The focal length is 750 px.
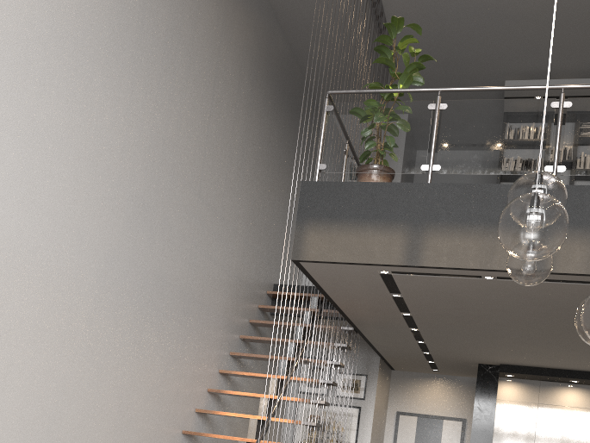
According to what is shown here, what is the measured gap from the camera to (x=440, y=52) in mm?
9212

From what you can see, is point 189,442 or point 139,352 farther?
point 189,442

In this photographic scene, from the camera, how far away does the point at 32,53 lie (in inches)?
179

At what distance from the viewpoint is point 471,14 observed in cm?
847

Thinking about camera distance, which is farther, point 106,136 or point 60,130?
point 106,136

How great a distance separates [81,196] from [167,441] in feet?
7.99

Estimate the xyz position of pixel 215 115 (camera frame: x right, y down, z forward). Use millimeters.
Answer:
(-734, -954, 7264)

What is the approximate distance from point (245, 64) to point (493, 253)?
148 inches

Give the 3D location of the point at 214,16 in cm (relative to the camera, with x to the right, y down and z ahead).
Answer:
(-72, -178, 720)

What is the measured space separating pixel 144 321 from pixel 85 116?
1657 mm

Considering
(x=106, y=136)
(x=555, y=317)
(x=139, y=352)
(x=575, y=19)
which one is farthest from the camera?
(x=575, y=19)

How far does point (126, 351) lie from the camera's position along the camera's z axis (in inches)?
221

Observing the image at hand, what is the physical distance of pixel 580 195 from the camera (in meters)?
5.22

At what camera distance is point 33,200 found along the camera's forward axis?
452 cm

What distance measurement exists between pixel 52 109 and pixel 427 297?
10.6 feet

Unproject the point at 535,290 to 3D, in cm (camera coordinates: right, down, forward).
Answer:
(175, 51, 560)

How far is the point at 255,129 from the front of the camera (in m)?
8.34

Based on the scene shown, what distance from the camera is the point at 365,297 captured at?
6502mm

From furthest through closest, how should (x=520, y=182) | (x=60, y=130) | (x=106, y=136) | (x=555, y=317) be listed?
(x=555, y=317) > (x=106, y=136) > (x=60, y=130) > (x=520, y=182)

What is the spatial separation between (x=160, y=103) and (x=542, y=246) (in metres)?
4.12

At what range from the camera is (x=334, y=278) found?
19.6 ft

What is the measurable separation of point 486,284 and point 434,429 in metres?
5.46

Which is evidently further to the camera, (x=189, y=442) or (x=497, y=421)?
(x=497, y=421)
